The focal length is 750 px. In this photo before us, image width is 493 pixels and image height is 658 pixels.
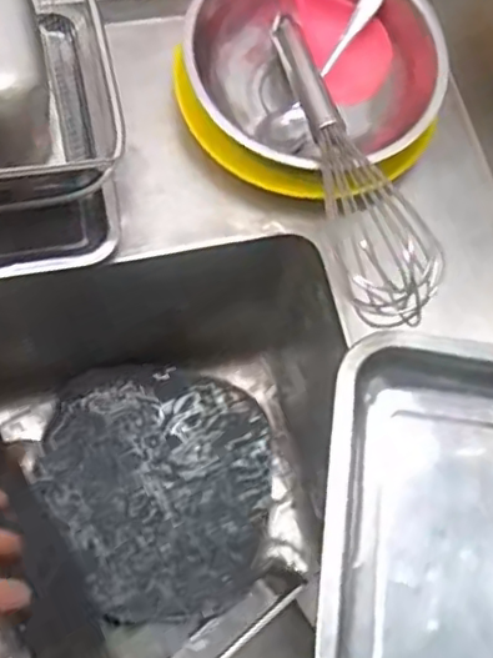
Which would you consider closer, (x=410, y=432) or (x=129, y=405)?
(x=410, y=432)

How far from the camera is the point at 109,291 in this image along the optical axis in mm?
790

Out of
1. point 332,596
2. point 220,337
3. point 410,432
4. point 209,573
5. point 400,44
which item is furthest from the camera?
point 220,337

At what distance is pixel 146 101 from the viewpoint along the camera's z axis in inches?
23.59

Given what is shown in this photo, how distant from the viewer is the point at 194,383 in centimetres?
81.1

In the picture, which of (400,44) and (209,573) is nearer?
(400,44)

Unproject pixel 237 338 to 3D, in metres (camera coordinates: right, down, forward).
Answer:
(-0.010, 0.011, 0.829)

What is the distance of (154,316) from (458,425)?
1.215 feet

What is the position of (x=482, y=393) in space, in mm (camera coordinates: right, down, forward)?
(170, 46, 549)

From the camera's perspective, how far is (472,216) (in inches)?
24.51

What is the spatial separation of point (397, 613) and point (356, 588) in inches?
1.25

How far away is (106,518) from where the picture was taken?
76.0cm

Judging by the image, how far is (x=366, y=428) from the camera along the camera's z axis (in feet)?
1.776

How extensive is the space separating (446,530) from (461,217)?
0.825 ft

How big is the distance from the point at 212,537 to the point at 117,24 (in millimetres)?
498

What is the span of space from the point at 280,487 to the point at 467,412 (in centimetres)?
31.3

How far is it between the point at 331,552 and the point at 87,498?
34.9 centimetres

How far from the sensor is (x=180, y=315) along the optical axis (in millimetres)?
815

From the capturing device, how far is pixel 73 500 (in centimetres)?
76.2

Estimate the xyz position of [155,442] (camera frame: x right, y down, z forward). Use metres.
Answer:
(-0.096, 0.118, 0.787)

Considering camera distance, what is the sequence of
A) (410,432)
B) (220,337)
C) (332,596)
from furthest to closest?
1. (220,337)
2. (410,432)
3. (332,596)

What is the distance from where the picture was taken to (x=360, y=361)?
0.516 metres
